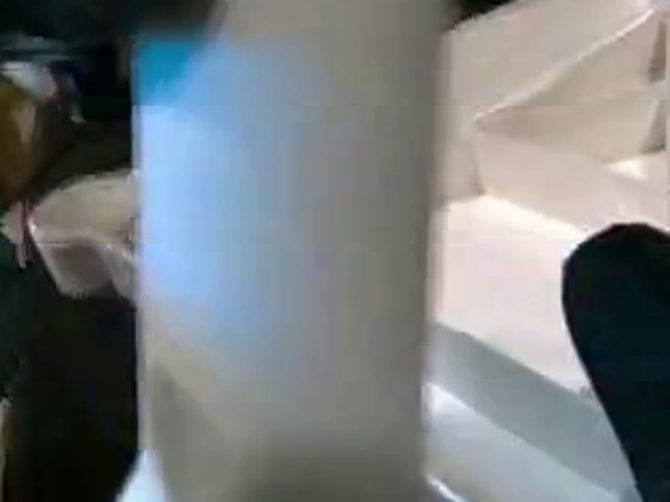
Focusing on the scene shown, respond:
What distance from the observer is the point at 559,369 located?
0.297m

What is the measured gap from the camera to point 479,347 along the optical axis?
0.992ft

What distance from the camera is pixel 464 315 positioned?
332mm

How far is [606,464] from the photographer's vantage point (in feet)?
0.842

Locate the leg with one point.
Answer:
(289, 199)

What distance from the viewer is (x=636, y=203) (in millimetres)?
372
